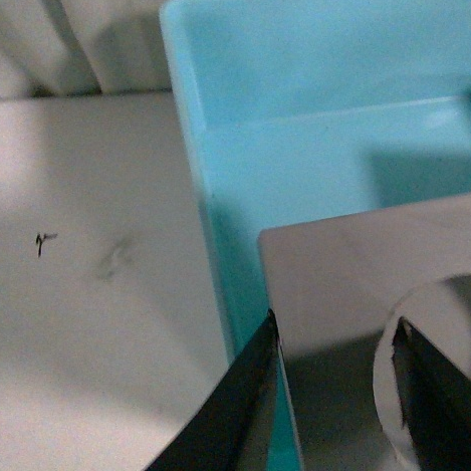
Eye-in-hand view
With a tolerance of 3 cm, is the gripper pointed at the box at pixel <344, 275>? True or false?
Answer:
True.
